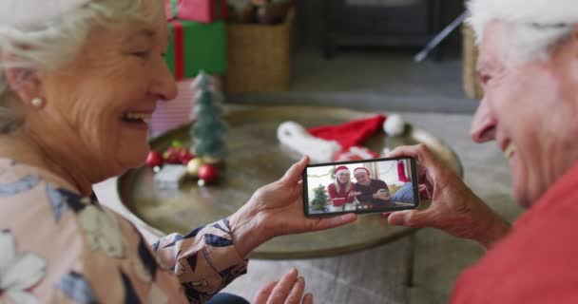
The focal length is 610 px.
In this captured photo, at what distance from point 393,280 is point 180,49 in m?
1.39

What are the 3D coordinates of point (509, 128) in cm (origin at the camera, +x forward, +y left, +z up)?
(84, -30, 3)

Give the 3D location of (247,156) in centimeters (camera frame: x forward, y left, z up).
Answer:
(209, 14, -1)

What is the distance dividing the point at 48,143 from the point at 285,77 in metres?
2.50

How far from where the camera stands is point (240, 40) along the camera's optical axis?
323 cm

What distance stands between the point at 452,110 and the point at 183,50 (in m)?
1.46

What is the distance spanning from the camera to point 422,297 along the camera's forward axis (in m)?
1.84

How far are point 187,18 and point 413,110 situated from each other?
129 centimetres

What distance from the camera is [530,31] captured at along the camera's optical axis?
812 millimetres

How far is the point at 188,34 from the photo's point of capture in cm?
270

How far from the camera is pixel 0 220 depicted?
72 cm

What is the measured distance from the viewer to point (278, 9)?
3.21 m

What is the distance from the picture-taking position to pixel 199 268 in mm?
1168

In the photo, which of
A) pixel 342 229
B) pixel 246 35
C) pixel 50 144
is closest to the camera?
pixel 50 144

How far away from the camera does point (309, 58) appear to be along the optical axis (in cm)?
388

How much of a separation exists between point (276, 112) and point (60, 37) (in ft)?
5.29

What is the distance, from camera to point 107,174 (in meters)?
1.02

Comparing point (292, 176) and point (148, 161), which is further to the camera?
point (148, 161)

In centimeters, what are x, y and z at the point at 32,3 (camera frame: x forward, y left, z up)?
(80, 33, 19)

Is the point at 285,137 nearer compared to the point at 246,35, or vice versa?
the point at 285,137

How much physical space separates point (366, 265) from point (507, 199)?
0.72 m

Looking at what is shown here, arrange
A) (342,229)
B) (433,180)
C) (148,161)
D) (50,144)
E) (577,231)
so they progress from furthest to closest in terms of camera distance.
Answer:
1. (148,161)
2. (342,229)
3. (433,180)
4. (50,144)
5. (577,231)
